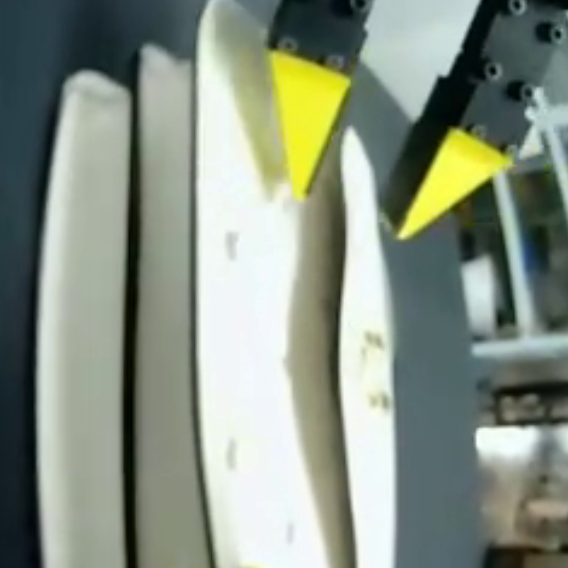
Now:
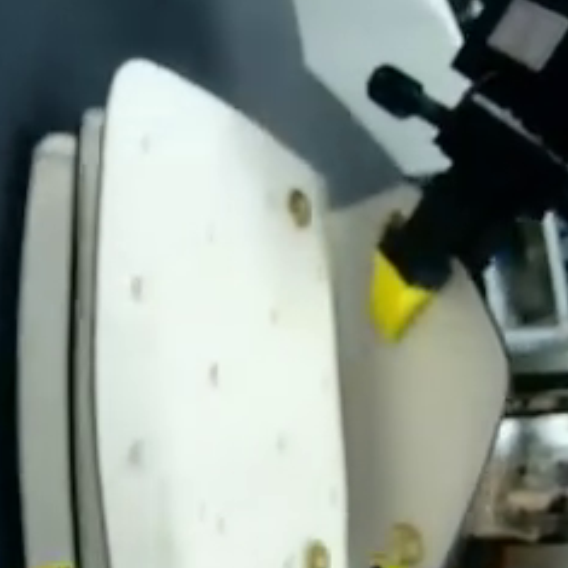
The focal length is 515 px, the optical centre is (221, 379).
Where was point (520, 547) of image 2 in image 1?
[540, 556]
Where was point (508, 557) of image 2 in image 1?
[528, 566]
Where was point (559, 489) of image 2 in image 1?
out of view
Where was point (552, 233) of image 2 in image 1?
out of view
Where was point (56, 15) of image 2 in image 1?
out of view
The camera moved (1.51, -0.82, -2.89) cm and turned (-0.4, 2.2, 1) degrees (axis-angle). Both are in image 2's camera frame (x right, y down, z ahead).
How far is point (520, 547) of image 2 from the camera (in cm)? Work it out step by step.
Match in image 1: (540, 556)
Lens distortion: too large to triangulate
Depth by eye ≈ 335.9 cm
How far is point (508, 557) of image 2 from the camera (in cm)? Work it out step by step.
Match in image 1: (528, 566)
Lens distortion: too large to triangulate
Depth by eye ≈ 343.1 cm
